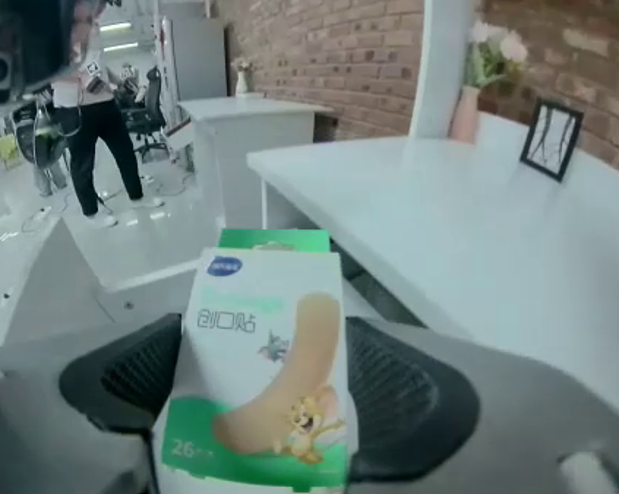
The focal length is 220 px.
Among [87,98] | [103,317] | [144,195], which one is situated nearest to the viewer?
[103,317]

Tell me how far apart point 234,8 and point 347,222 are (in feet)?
8.015

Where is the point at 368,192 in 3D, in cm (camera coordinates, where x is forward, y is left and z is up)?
(19.9, -5.4, 4.8)

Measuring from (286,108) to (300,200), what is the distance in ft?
2.712

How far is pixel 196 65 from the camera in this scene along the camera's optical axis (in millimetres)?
1436

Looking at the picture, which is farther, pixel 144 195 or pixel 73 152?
pixel 144 195

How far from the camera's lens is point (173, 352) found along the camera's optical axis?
77 mm

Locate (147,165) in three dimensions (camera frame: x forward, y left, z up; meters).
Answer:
(1.897, 1.766, 0.853)

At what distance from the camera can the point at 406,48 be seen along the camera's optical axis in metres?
0.585

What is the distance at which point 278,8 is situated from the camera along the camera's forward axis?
897 millimetres

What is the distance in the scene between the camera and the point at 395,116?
0.749m

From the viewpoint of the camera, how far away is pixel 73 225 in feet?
3.355

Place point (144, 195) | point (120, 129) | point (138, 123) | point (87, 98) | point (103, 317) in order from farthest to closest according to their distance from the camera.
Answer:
1. point (138, 123)
2. point (144, 195)
3. point (120, 129)
4. point (87, 98)
5. point (103, 317)

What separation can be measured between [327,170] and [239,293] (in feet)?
0.571

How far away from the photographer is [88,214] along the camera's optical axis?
1.059 metres

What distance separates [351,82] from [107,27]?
5.899 metres

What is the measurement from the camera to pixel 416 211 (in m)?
0.184

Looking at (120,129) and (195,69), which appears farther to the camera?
(195,69)

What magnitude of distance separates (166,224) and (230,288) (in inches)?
56.72

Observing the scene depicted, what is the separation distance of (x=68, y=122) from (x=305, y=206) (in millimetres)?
1535

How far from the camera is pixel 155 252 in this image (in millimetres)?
1043

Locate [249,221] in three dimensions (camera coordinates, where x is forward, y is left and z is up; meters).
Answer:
(1.002, 0.278, 0.116)
